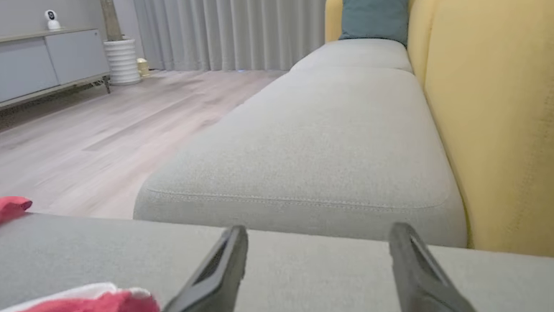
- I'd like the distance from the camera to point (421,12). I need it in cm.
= 170.4
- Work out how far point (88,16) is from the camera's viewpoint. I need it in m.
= 3.403
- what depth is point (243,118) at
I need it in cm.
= 85.8
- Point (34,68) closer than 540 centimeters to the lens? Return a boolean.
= true
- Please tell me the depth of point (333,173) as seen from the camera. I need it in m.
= 0.565
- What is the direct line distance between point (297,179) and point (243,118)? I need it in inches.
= 13.2
